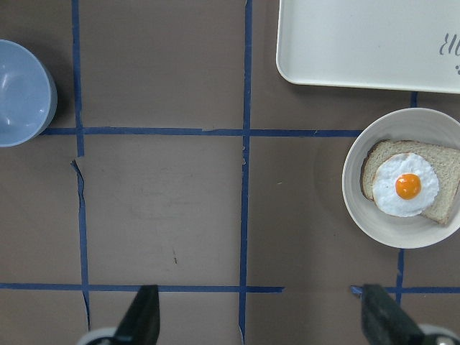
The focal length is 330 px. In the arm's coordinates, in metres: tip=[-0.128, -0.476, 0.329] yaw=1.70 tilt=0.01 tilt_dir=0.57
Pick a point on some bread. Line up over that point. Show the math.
Bread: at (443, 158)
Where the gripper would land: (239, 186)
Offset right in the picture ≈ 0.289 m
Offset up in the picture ≈ 0.040 m
Picture right, in the arm's axes = (cos(yaw), sin(yaw)) = (cos(1.70), sin(1.70)) = (-0.129, 0.992)
Picture up, in the arm's axes = (-sin(yaw), cos(yaw)) = (-0.992, -0.129)
Move = offset right · picture right + offset up · picture up = 0.289 · (-0.129, 0.992) + 0.040 · (-0.992, -0.129) = (-0.077, 0.282) m
Target = tip + move = (-0.128, -0.476) + (-0.077, 0.282) = (-0.205, -0.194) m
Length of the move = √((-0.077)² + 0.282²) = 0.292 m
Lined up before the move (within 0.02 m)? 0.292 ≥ 0.02, so no
